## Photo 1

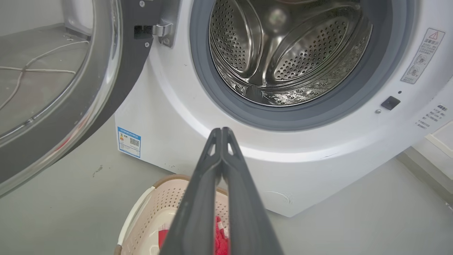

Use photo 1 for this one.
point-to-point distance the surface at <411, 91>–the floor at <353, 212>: 67.7 cm.
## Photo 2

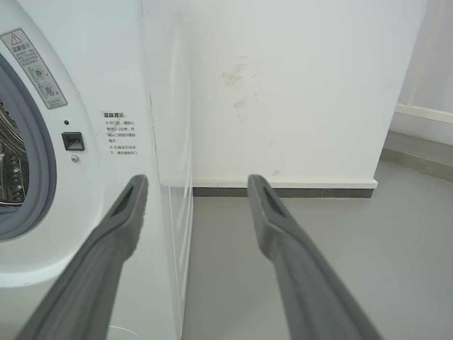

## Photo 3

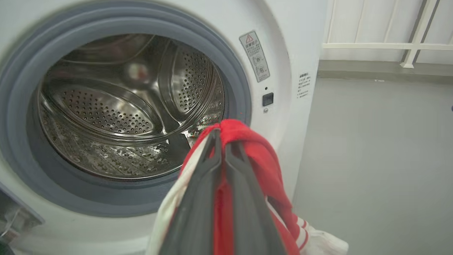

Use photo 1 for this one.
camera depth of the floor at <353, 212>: 73.7 cm.
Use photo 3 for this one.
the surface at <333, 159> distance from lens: 79.8 cm.
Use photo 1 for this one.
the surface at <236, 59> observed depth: 70.3 cm.
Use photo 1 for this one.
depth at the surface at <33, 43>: 16.8 cm.
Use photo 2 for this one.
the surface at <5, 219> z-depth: 34.3 cm.
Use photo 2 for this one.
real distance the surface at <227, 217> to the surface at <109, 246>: 85.4 cm.
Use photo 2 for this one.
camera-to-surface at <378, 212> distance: 97.2 cm.
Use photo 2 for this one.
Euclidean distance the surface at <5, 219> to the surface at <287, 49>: 79.5 cm.
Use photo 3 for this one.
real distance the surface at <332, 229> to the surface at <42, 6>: 78.7 cm.
